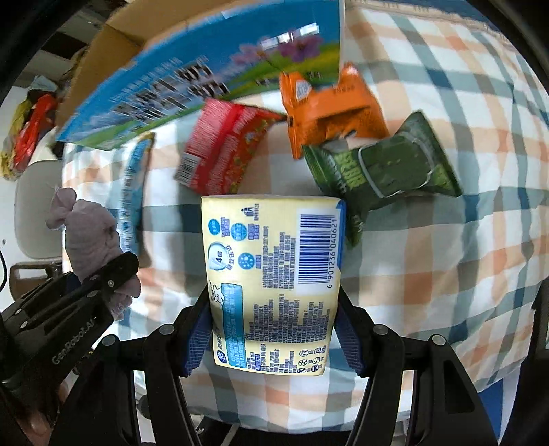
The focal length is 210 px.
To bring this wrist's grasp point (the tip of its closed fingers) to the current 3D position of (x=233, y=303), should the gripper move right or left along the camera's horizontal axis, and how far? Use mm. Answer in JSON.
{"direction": "left", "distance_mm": 19}

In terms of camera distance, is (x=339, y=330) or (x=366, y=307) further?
(x=366, y=307)

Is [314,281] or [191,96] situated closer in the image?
[314,281]

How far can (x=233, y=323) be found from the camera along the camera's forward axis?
3.76 inches

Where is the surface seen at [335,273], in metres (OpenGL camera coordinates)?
(0.027, -0.017, -0.086)

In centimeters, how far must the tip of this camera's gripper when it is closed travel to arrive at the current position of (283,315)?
3.8

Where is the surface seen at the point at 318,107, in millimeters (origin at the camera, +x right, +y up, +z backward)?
(29, 80, -116)

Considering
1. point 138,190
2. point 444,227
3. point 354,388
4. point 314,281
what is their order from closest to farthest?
point 314,281
point 444,227
point 354,388
point 138,190

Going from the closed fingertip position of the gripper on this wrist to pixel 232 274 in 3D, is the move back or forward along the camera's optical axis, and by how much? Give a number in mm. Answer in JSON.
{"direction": "back", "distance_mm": 39}

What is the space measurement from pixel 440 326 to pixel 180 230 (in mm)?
284

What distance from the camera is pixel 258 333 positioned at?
9.5 cm

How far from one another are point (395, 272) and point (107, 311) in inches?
8.41

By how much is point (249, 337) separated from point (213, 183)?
0.389 ft

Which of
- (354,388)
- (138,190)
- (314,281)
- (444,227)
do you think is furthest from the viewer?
(138,190)

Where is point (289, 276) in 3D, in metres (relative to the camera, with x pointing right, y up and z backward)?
(0.007, -0.018, -0.087)

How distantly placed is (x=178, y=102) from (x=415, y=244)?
0.24 metres

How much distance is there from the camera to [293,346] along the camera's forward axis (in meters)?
0.09

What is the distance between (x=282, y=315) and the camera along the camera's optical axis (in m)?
0.09

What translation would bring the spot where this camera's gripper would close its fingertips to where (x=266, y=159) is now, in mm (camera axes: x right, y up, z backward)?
(-6, 99, -45)

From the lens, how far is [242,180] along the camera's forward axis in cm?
17.7

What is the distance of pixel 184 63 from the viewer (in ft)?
0.34

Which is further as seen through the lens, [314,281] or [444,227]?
[444,227]

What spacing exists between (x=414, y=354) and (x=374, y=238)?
0.362 ft

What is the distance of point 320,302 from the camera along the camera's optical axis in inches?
3.50

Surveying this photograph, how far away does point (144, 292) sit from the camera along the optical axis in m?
0.22

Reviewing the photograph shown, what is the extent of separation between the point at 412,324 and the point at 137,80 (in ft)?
1.02

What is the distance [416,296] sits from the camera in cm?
15.2
